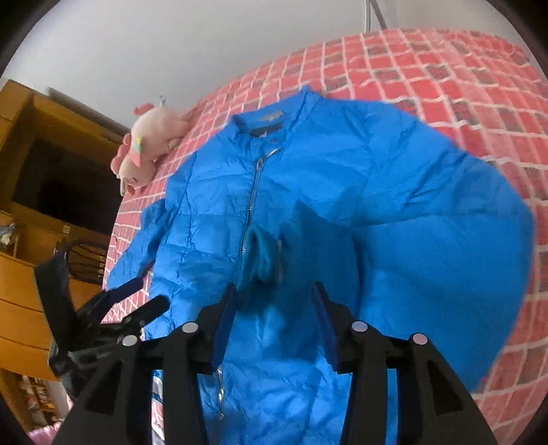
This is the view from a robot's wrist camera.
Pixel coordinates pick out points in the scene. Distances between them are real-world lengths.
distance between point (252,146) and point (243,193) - 77mm
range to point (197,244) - 318mm
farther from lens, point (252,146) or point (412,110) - point (252,146)
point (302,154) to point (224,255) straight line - 169mm
